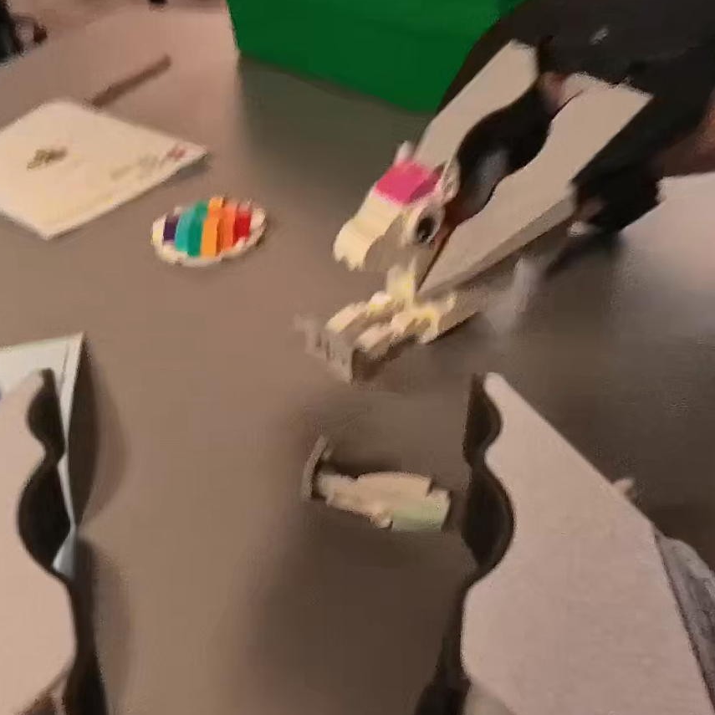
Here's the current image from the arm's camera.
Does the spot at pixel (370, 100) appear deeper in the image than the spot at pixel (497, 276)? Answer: Yes.
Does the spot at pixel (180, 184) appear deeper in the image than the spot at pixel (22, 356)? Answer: Yes.
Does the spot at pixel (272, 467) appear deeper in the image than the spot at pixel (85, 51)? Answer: No.
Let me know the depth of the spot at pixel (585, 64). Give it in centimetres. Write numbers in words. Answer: Twenty-nine centimetres.
